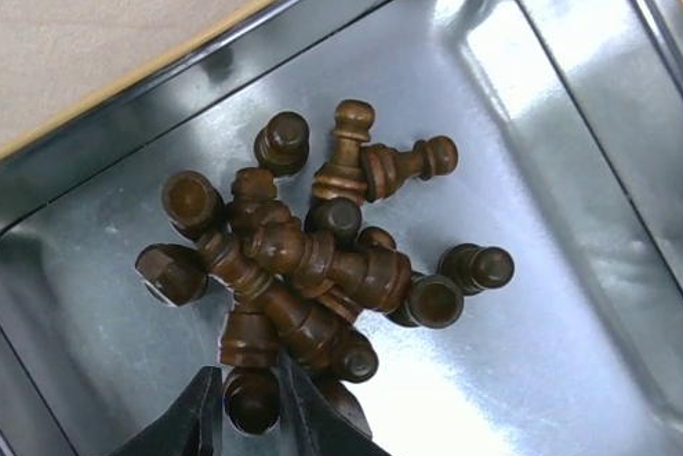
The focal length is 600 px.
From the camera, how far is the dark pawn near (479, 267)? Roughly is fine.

around 15 centimetres

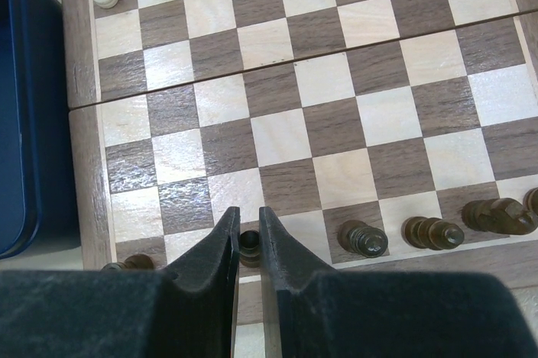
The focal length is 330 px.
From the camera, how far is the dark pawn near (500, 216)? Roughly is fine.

around 14 centimetres

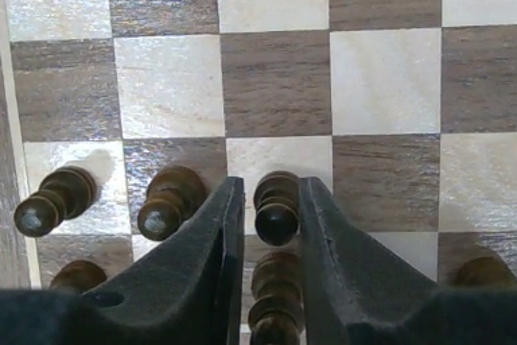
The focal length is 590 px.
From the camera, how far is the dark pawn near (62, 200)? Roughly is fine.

around 16 centimetres

